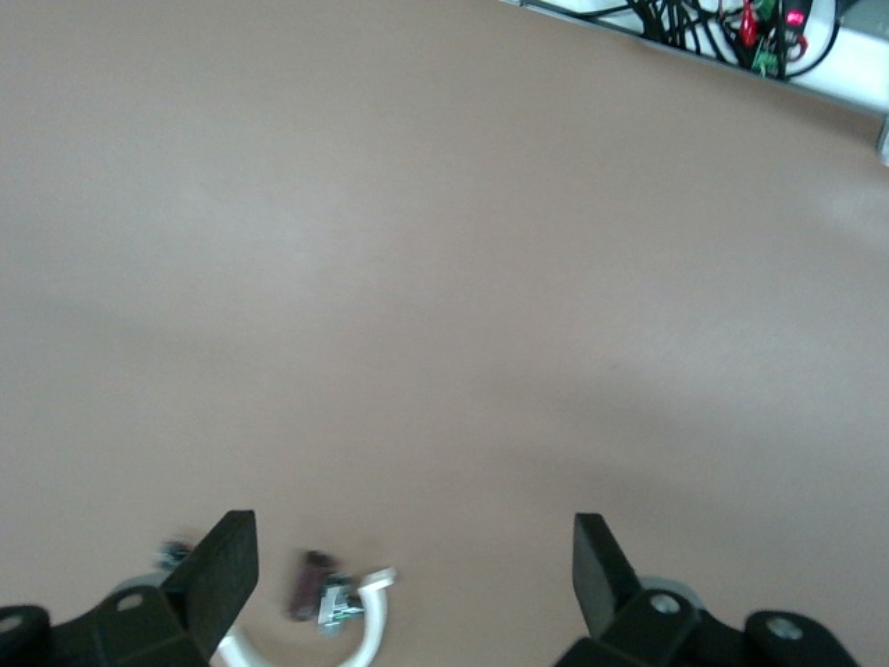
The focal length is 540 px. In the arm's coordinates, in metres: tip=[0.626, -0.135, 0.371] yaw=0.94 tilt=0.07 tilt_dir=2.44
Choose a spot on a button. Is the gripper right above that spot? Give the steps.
Button: at (334, 599)
Spot straight below the gripper: (437, 393)
Offset right in the picture ≈ -0.107 m
Offset up in the picture ≈ -0.202 m
Picture right, in the arm's axes = (cos(yaw), sin(yaw)) = (cos(0.94), sin(0.94)) = (0.590, 0.808)
Picture up, in the arm's axes = (-sin(yaw), cos(yaw)) = (-0.808, 0.590)
Move = offset right · picture right + offset up · picture up = -0.107 · (0.590, 0.808) + (-0.202) · (-0.808, 0.590) = (0.100, -0.206) m
Goal = tip + move = (0.626, -0.135) + (0.100, -0.206) = (0.726, -0.341) m
Distance to move = √(0.100² + (-0.206)²) = 0.229 m
Lined up (within 0.02 m)? 0.229 ≥ 0.02, so no
